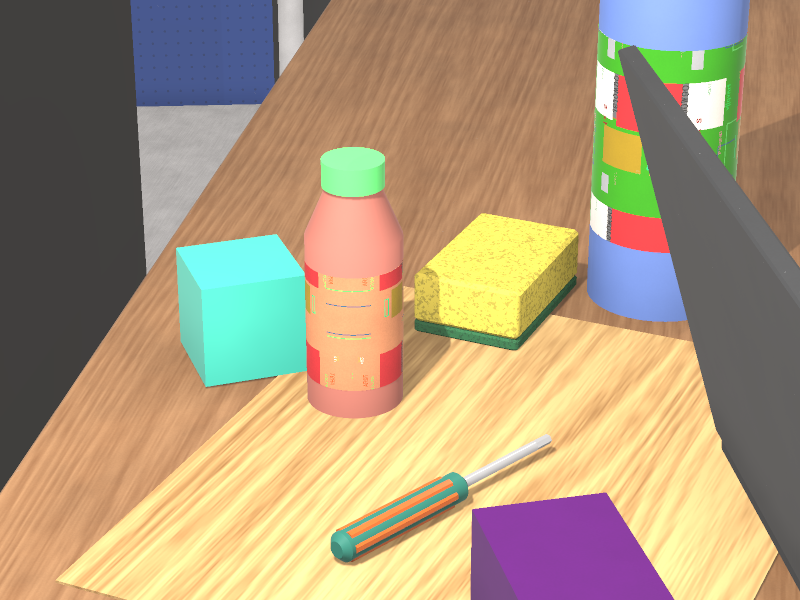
- Compared with the cube at (242, 309), is the surface at (186, 234) farther from the camera?
- yes
- Identify the one closer to the camera: the screwdriver at (416, 508) or the surface at (574, 591).
- the surface at (574, 591)
- How far is the bottle at (354, 289) away from the screwdriver at (416, 508)? Answer in millimeters.
- about 120 millimetres
- What distance is the bottle at (354, 289) from the camera at? Answer in millimeters.
- about 935 millimetres
- What is the range offset of the sponge at (496, 281) behind the surface at (518, 552)? Answer in millimeters.
- about 267 millimetres
- Based on this photo, what's the distance between the sponge at (496, 281) and the cube at (242, 309)? Answer in millimeters.
- about 135 millimetres
- I want to know how far the surface at (586, 318) is from the camera. Answer in millimeters.
- about 1067 millimetres
- Camera-to-surface at (733, 431) range? Answer in millimeters.
- about 879 millimetres
